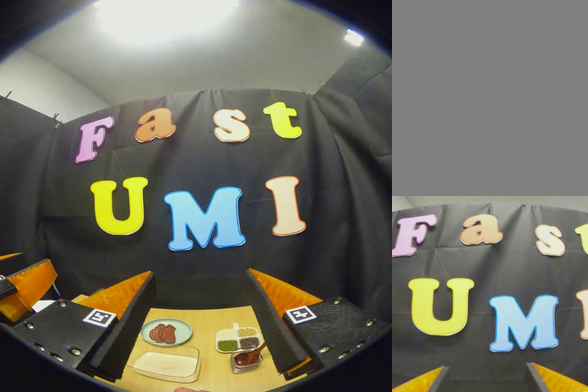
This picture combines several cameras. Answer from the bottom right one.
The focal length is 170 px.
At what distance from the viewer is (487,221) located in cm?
96.9

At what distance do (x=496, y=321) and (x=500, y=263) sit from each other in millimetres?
358

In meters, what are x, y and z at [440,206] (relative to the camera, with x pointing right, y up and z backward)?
(-0.350, 0.722, -1.022)

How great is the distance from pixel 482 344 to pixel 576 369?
515mm

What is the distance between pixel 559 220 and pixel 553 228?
102 mm

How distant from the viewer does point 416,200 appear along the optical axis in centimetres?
238.3

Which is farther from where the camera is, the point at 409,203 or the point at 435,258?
the point at 409,203

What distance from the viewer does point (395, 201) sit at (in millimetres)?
1958

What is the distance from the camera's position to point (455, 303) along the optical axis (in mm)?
849

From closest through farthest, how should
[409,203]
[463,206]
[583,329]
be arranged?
[583,329] → [463,206] → [409,203]

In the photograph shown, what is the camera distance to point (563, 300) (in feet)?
2.627

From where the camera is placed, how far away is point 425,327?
0.814 meters

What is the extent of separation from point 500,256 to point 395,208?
7.386 ft

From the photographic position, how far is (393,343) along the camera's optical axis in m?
0.787

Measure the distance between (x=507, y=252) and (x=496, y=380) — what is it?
79.8 cm

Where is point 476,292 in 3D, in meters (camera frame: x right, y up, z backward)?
(-0.071, 0.006, -0.875)

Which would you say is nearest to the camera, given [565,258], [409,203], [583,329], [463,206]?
[583,329]

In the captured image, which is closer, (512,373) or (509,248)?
(512,373)

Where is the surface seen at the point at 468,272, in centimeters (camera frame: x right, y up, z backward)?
(-11.6, 13.2, -89.4)

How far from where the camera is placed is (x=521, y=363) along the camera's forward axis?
0.775 metres

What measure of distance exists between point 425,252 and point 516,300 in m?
0.617

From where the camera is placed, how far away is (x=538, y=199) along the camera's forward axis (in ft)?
7.483

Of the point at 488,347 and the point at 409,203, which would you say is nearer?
the point at 488,347
